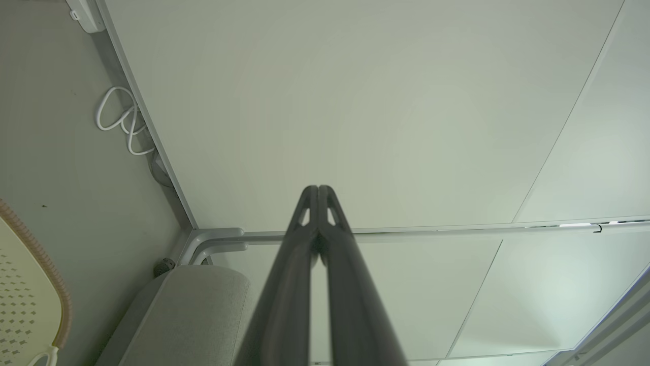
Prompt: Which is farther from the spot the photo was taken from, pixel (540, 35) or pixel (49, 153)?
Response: pixel (540, 35)

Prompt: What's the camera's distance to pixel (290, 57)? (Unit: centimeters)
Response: 59.3 cm

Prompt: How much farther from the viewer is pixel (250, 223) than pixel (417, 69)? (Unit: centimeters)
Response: 28.7 cm

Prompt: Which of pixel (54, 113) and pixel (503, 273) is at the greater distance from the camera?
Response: pixel (503, 273)

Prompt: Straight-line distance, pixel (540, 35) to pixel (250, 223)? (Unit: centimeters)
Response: 98.7 cm

